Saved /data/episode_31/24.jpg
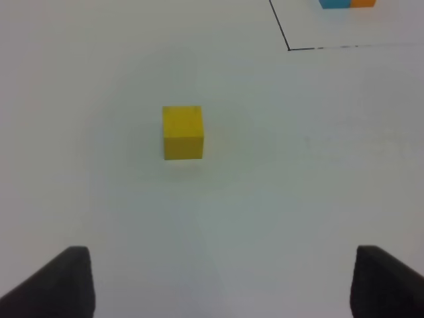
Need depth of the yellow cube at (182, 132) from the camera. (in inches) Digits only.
14.9
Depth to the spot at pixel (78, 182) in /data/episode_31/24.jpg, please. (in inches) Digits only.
15.0
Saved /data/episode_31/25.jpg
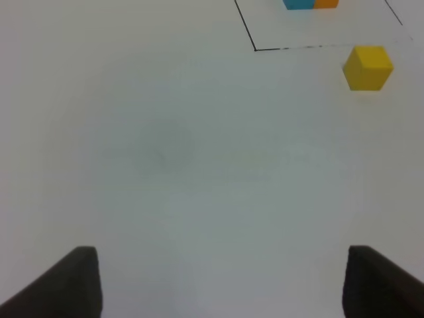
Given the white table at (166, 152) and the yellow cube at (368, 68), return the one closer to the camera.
white table
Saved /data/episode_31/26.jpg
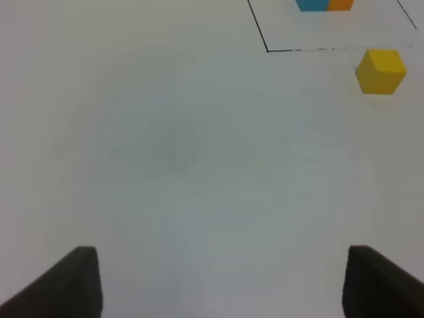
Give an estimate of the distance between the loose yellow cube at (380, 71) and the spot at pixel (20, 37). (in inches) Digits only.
16.9
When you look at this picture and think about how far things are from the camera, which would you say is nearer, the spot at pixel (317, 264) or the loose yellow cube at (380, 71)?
spot at pixel (317, 264)
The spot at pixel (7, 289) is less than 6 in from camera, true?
No.
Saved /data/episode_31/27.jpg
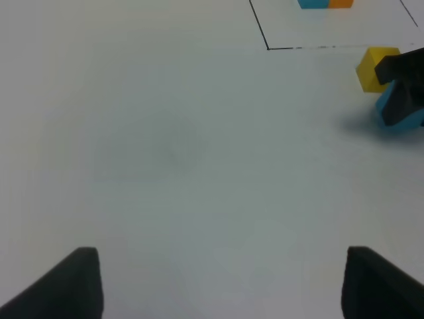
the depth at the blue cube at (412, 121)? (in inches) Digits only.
17.2
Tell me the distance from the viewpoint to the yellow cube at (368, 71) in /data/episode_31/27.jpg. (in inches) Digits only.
19.5
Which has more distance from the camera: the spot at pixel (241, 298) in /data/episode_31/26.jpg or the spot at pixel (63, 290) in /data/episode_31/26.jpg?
spot at pixel (241, 298) in /data/episode_31/26.jpg
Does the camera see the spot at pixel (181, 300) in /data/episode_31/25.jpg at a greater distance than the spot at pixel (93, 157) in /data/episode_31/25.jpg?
No.
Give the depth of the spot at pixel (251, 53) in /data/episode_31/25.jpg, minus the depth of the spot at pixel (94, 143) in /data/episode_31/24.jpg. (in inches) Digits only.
4.5
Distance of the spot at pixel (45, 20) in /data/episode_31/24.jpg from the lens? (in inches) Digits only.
20.3
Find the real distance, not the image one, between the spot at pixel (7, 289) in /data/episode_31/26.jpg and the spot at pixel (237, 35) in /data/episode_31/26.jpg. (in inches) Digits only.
15.7
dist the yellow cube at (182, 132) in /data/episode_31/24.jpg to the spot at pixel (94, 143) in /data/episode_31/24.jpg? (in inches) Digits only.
3.8
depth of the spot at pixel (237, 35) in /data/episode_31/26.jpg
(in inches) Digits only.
21.2
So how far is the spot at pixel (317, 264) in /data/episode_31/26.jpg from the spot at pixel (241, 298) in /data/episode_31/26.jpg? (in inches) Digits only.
3.1
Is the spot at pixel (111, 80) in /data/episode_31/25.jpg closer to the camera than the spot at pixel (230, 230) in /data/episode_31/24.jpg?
No.
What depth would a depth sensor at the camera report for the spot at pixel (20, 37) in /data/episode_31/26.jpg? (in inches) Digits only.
19.0
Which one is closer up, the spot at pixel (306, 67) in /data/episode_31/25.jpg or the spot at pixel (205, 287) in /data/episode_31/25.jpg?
spot at pixel (205, 287) in /data/episode_31/25.jpg
